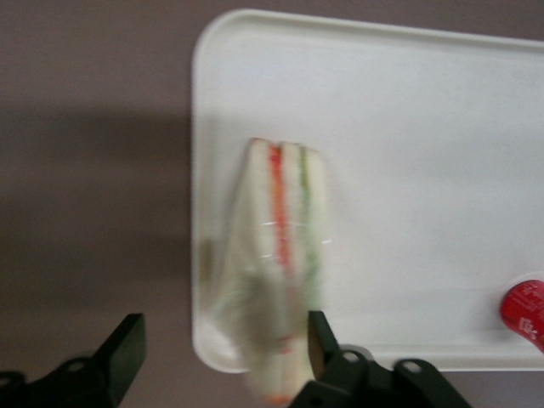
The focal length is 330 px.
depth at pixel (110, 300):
10.2 inches
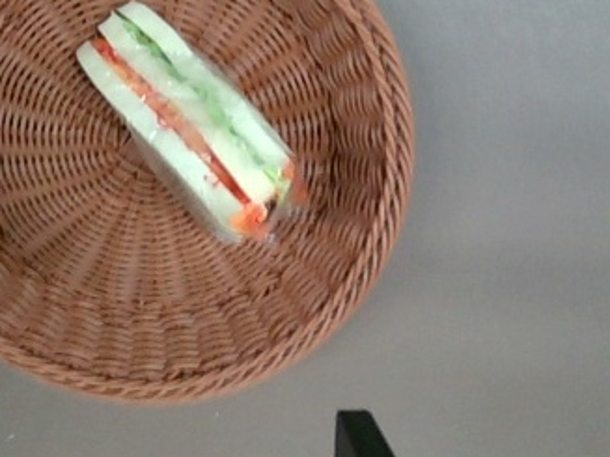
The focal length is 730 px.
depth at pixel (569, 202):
19.0 inches
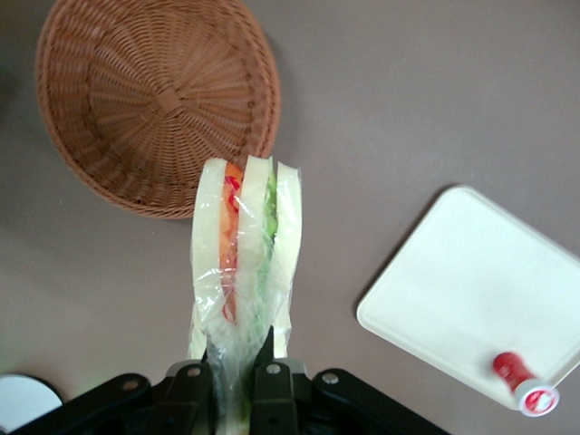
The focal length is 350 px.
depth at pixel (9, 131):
19.1 inches
